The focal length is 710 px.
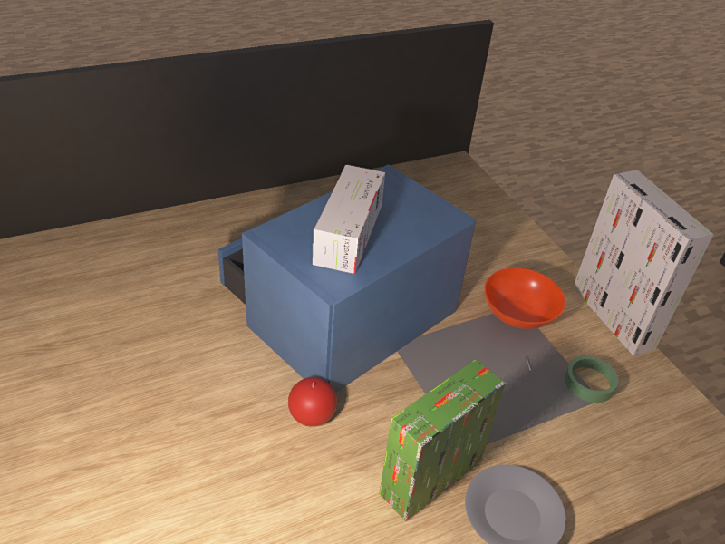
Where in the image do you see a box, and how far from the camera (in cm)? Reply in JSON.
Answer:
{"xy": [348, 219], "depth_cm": 114.4}

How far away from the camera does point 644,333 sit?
4.382ft

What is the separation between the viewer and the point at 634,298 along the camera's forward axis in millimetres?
1339

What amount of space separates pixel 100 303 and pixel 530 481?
0.862 metres

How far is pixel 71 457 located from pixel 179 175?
2.255ft

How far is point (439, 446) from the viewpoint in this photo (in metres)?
1.003

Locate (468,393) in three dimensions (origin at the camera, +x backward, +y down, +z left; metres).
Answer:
(-1.027, 0.176, -0.154)

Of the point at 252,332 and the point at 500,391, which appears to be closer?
the point at 500,391

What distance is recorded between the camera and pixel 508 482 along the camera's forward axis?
3.731ft

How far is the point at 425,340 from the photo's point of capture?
4.491ft

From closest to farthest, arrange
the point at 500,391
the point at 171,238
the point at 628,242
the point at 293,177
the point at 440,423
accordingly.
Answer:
1. the point at 440,423
2. the point at 500,391
3. the point at 628,242
4. the point at 171,238
5. the point at 293,177

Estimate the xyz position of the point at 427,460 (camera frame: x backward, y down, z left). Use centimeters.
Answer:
(-99.8, 26.4, -9.1)

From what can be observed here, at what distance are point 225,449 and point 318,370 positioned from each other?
0.200 m

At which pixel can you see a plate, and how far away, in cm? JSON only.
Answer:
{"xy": [514, 507], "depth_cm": 111.0}

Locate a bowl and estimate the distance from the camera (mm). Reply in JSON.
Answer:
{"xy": [524, 297], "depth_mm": 1471}

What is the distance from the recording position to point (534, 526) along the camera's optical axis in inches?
42.85

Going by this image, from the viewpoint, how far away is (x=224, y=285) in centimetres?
142.0

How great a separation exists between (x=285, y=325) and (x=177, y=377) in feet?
0.712

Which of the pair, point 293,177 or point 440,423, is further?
point 293,177

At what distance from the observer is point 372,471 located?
3.759ft
